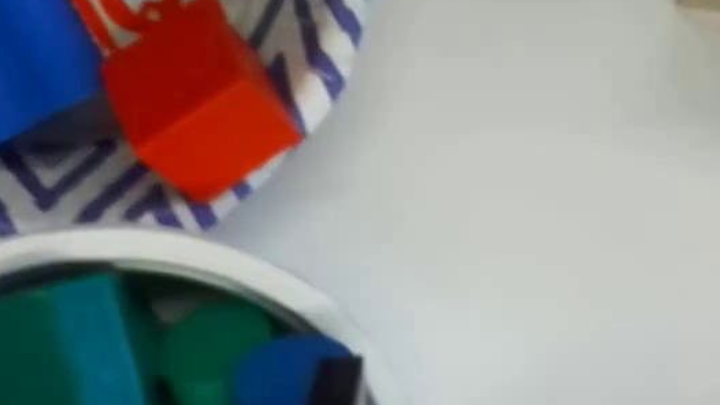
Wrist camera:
Q: Say the depth of the point at (253, 134). Use a full sentence.
A: The point at (253, 134) appears at a camera distance of 235 millimeters.
Q: What's the distance to the point at (582, 34) from the camera position? Use a full sentence.
A: The point at (582, 34) is at a depth of 296 millimeters.
Q: Which would the camera see as farther away: the point at (275, 335) or the point at (468, 116)? Use a full sentence.
A: Between the point at (275, 335) and the point at (468, 116), the object deeper in the scene is the point at (468, 116).
Q: Give the 3D distance separating the point at (552, 78) and the point at (582, 34). Use a full sentence.
A: The straight-line distance between the point at (552, 78) and the point at (582, 34) is 15 millimeters.
